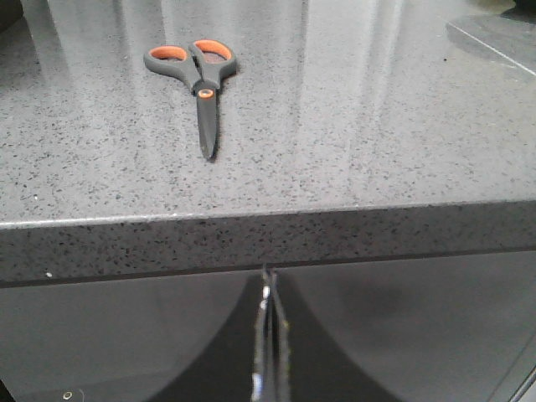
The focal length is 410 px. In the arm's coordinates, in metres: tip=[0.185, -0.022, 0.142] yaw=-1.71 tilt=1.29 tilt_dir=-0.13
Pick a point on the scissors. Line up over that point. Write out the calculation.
Scissors: at (176, 62)
Spot straight below the gripper: (276, 380)
Offset right in the image ≈ -0.078 m
Offset up in the image ≈ 0.273 m
Image right, in the arm's axes = (cos(yaw), sin(yaw)) = (cos(-1.71), sin(-1.71)) = (-0.139, -0.990)
Image up, in the arm's axes = (-sin(yaw), cos(yaw)) = (0.990, -0.139)
Move = offset right · image right + offset up · image up = -0.078 · (-0.139, -0.990) + 0.273 · (0.990, -0.139) = (0.281, 0.039) m
Target = tip + move = (0.185, -0.022) + (0.281, 0.039) = (0.466, 0.017) m
Length of the move = √(0.281² + 0.039²) = 0.284 m
Lined up already (within 0.02 m)? 0.284 ≥ 0.02, so no
